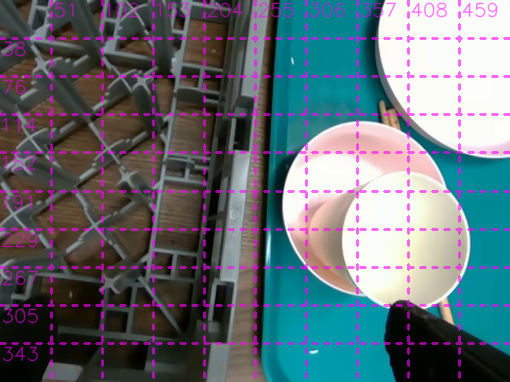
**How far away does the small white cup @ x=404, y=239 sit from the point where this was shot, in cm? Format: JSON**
{"estimate_cm": 22.6}

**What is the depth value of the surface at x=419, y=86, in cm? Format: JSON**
{"estimate_cm": 31.1}

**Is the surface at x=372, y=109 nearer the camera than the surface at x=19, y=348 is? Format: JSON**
{"estimate": false}

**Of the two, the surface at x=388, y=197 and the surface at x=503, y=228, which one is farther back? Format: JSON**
{"estimate": "surface at x=503, y=228"}

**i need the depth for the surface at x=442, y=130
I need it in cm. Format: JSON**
{"estimate_cm": 31.0}

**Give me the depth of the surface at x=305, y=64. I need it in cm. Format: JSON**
{"estimate_cm": 30.1}

